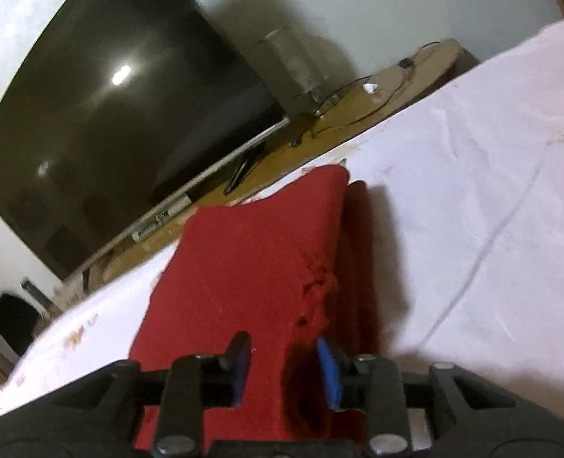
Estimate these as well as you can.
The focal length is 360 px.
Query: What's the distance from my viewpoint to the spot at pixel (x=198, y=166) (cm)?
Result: 100.2 cm
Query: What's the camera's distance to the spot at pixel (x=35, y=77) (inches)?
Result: 33.4 in
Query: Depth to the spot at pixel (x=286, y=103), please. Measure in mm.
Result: 986 mm
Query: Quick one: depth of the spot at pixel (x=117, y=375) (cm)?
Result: 8.0 cm
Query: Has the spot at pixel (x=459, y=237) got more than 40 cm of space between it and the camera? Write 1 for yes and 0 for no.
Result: 0
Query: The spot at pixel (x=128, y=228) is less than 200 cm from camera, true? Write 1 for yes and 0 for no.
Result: 1
